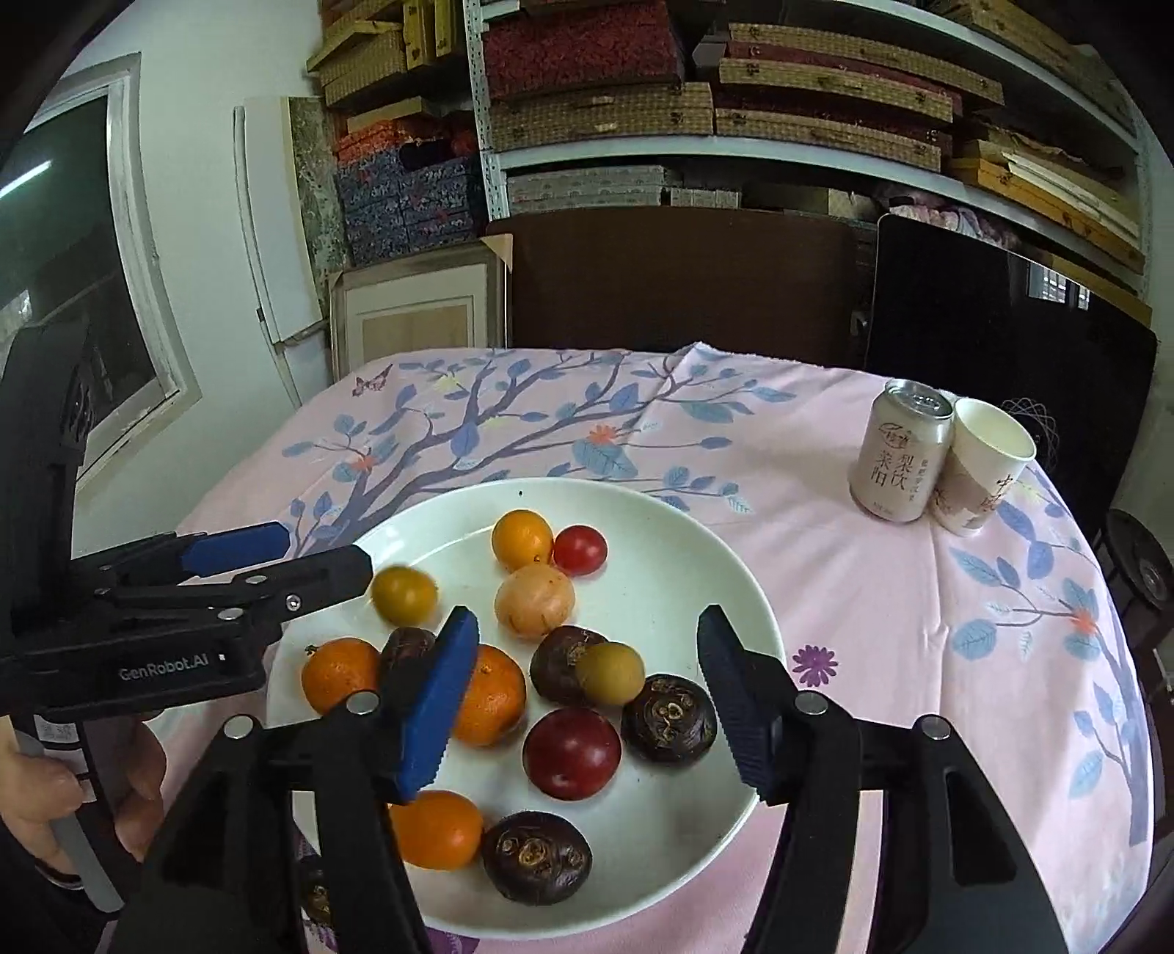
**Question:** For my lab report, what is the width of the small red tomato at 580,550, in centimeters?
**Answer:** 3.1 centimeters

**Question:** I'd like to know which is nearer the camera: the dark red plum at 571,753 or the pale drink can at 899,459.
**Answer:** The dark red plum

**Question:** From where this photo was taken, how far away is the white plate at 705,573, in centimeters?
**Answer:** 23.5 centimeters

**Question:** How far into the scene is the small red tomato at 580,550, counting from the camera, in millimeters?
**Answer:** 253 millimeters

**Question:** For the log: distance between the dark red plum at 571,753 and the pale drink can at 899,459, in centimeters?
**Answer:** 26.5 centimeters

